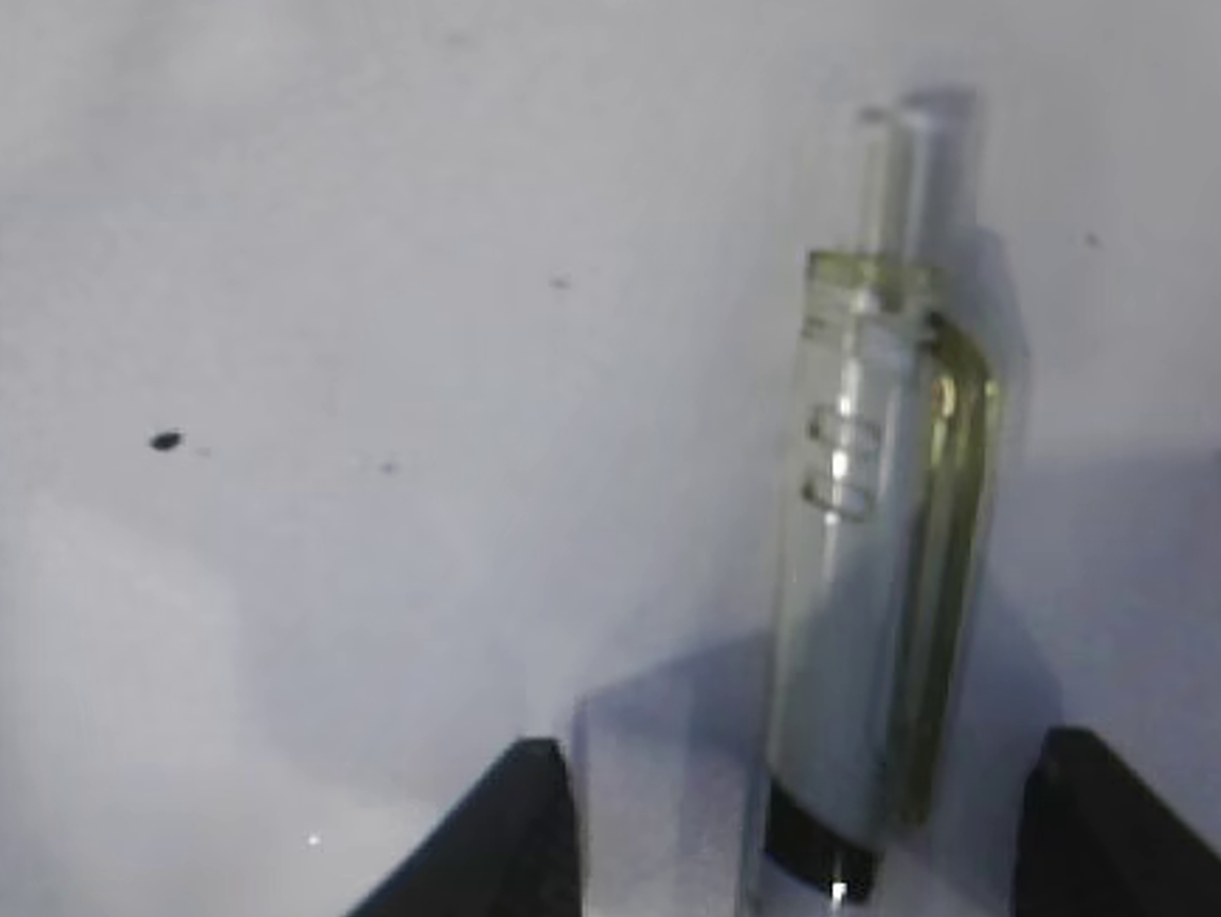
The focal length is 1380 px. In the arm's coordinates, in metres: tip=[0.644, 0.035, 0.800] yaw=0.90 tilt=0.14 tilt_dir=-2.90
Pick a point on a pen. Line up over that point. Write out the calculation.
Pen: at (853, 710)
Going straight down, the gripper lands at: (788, 772)
Error right in the image ~ 0.006 m
Error up in the image ~ 0.011 m
Image right, in the arm's axes = (cos(yaw), sin(yaw)) = (cos(0.90), sin(0.90)) = (0.622, 0.783)
Image up, in the arm's axes = (-sin(yaw), cos(yaw)) = (-0.783, 0.622)
Move = error right * image right + error up * image up = 0.006 * (0.622, 0.783) + 0.011 * (-0.783, 0.622) = (-0.005, 0.012) m
New position = tip + move = (0.644, 0.035) + (-0.005, 0.012) = (0.639, 0.047) m
Distance to move = sqrt((-0.005)**2 + 0.012**2) = 0.013 m
Lined up before moving (within 0.02 m)? 0.013 < 0.02, so yes
